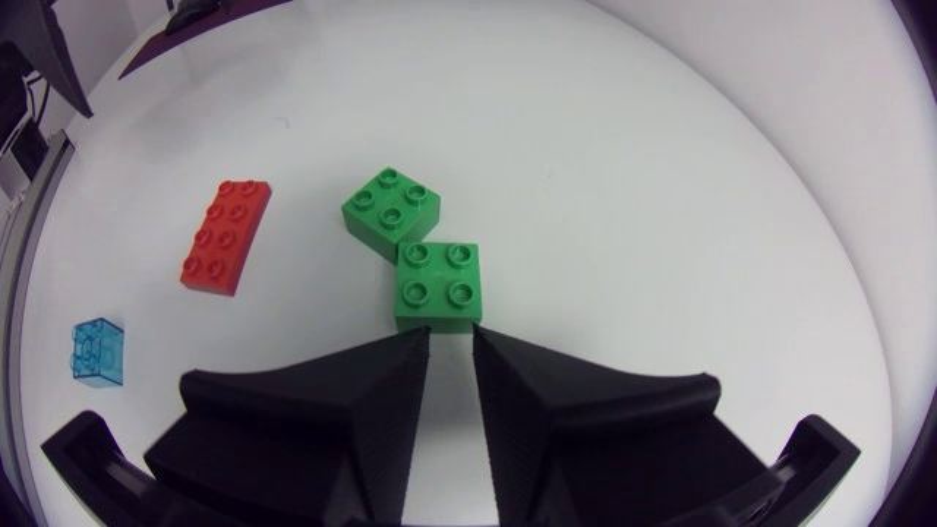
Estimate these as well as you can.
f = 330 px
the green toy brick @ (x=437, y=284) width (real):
0.030 m
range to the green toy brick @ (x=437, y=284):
0.121 m
